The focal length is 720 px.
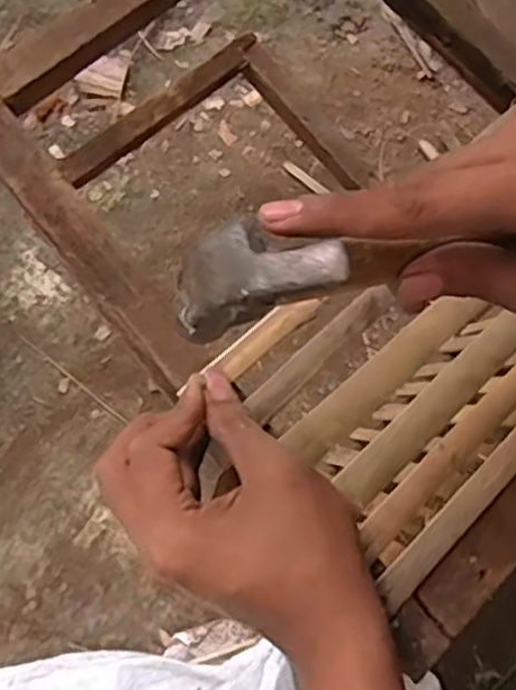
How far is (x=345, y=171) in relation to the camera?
0.647 metres

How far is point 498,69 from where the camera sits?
40.3cm

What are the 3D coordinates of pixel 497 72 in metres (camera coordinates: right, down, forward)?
(0.140, -0.160, 0.404)

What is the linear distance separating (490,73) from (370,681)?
12.78 inches

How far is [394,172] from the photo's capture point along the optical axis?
30.63 inches

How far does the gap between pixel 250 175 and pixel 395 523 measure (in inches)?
19.66

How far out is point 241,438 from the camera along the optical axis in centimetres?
33.1

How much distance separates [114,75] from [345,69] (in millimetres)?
268

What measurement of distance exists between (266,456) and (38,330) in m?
0.458

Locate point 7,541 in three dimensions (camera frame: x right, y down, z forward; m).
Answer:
(-0.216, 0.167, 0.660)

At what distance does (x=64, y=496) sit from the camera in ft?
2.199

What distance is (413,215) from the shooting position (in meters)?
0.224

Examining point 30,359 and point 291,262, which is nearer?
point 291,262

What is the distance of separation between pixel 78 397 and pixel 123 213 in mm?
203

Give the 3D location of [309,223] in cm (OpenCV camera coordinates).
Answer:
(1.7, -4.0, 22.8)

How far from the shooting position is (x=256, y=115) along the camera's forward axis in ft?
2.608

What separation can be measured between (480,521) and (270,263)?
22.0cm

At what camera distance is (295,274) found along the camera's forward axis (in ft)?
0.673

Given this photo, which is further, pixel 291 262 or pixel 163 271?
pixel 163 271

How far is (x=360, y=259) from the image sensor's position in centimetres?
24.5
